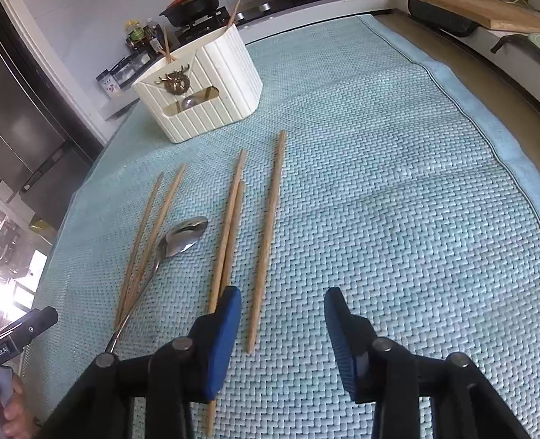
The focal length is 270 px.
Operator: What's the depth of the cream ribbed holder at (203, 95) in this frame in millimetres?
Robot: 337
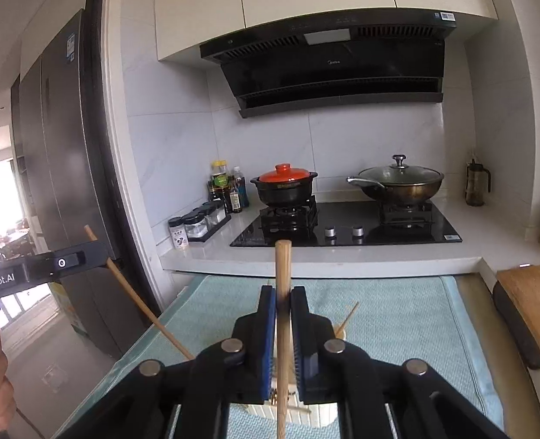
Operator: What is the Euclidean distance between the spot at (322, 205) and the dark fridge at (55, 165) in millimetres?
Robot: 1258
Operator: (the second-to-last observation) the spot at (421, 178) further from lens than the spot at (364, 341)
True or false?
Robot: True
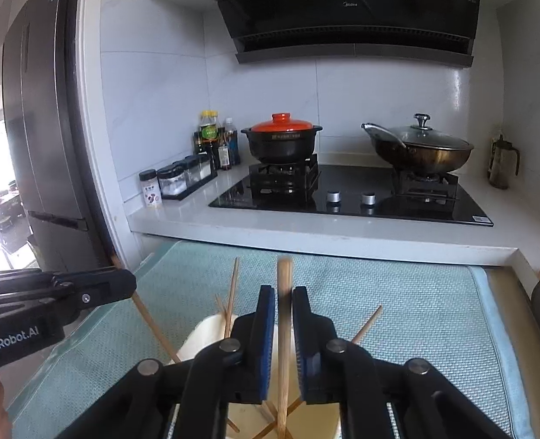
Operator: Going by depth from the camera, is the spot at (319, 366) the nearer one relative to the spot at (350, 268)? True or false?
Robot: True
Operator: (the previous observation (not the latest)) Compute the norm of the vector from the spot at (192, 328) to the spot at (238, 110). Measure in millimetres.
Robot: 1020
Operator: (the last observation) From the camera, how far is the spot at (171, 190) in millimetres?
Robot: 799
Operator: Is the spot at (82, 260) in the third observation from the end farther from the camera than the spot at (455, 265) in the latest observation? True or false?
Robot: False
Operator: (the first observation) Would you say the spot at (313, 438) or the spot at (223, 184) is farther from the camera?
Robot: spot at (223, 184)
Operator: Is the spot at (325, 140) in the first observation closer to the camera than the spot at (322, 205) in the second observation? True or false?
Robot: True
